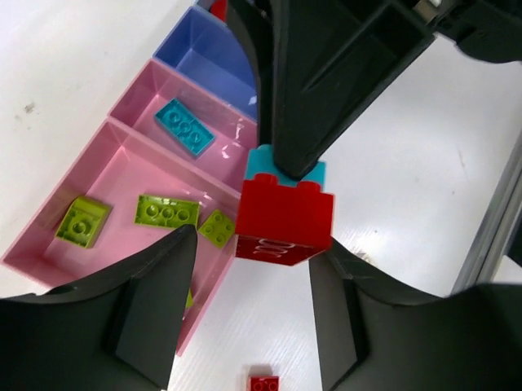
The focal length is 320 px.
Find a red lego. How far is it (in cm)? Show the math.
Pixel: (283, 223)
Edge pixels: (238, 213), (330, 228)
Apparent size = √((330 − 238)² + (228 − 213)²) = 93 px
Physical size ≈ 3.1 cm
Distance = focal length × physical size / apparent size = 320 × 3.1 / 93 = 10.7 cm
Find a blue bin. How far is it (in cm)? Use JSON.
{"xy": [201, 49], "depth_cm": 38.3}
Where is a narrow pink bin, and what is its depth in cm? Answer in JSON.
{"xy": [158, 85], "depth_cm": 34.9}
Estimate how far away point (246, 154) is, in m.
0.39
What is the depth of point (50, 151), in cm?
34.0
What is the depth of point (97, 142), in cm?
29.4
